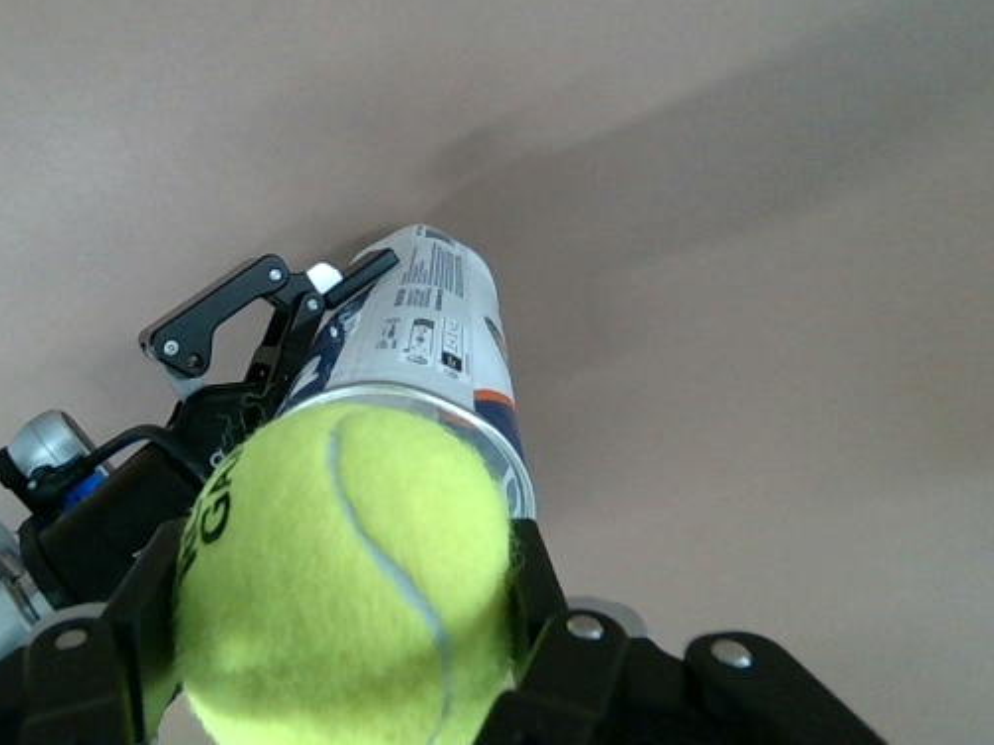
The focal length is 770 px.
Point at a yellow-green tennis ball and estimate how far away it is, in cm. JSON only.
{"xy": [343, 595], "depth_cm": 11.7}
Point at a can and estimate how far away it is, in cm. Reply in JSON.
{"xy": [414, 347], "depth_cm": 22.1}
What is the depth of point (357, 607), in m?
0.117
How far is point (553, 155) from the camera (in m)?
0.395
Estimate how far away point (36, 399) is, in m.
0.504
